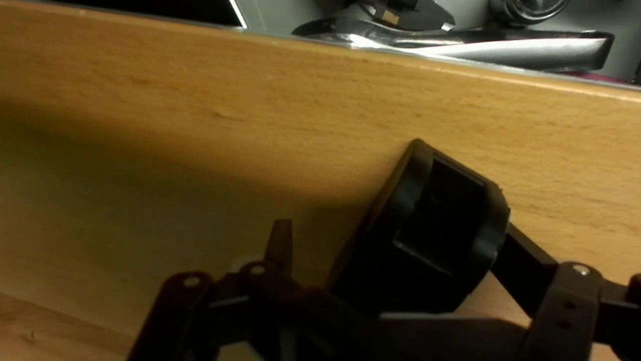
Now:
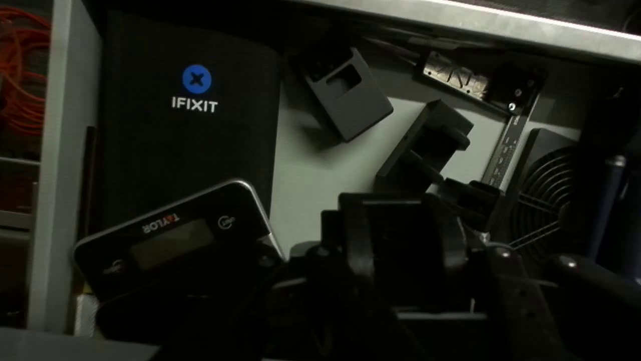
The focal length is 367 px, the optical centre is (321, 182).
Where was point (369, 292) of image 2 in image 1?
on the gripper
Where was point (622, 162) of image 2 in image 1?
out of view
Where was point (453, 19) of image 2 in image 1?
out of view
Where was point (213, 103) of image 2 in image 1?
out of view
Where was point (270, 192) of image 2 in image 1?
out of view
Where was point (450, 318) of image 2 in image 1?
on the gripper
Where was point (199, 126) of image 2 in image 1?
out of view
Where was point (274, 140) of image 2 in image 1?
out of view
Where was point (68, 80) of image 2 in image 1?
out of view
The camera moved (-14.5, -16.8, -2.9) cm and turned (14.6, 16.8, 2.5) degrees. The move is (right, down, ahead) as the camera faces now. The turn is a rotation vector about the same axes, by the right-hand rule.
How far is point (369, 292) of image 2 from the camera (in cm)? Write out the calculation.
Same point in image 1: it moves with the camera, so can't triangulate
Estimated depth ≈ 9.7 cm
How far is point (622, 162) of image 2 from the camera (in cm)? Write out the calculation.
Same point in image 1: out of view, so can't triangulate
Estimated depth ≈ 28.8 cm
